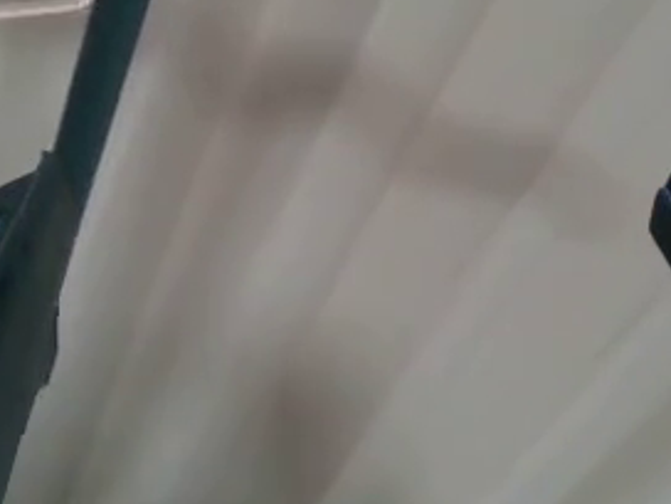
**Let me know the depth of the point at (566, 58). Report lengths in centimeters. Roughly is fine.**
55 centimeters

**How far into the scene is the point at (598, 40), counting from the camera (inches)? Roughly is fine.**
21 inches

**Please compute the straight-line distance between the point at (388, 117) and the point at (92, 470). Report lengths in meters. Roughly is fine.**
0.53 meters

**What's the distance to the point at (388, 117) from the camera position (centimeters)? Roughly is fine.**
57 centimeters

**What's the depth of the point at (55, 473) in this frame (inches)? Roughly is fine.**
33 inches

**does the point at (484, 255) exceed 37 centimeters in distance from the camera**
yep

